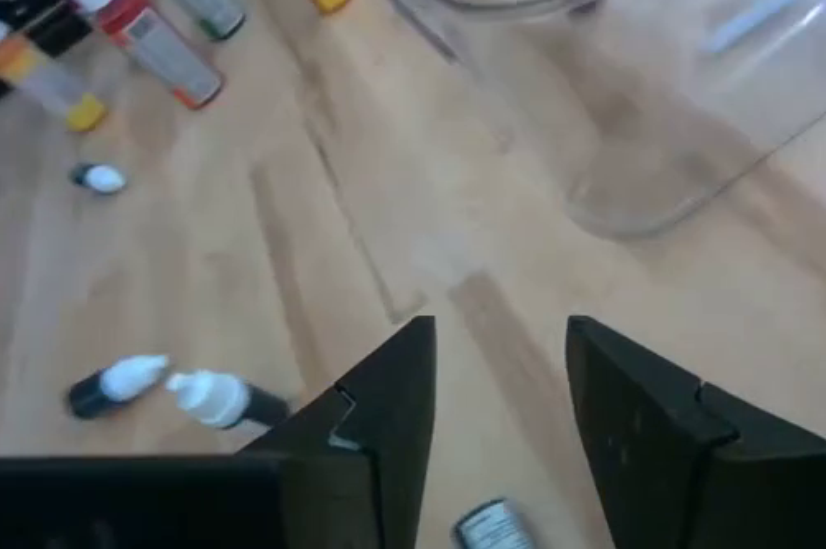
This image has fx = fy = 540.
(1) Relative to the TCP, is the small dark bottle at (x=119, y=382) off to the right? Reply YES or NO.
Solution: NO
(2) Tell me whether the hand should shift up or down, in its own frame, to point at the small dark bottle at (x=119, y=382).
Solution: down
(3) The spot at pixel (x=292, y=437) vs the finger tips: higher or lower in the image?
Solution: lower
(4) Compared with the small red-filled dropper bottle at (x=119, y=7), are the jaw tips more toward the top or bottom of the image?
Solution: bottom
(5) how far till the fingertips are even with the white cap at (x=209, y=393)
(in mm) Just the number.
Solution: 59
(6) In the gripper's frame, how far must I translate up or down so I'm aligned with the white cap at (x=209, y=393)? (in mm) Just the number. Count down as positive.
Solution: 54
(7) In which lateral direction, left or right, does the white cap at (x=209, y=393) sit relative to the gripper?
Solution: left
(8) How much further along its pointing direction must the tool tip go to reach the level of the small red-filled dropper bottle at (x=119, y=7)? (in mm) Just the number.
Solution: 258
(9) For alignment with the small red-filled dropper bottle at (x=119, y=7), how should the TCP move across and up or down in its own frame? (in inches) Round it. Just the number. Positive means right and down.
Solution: [-9, -3]
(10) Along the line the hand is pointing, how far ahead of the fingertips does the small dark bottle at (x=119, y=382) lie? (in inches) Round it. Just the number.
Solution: 4
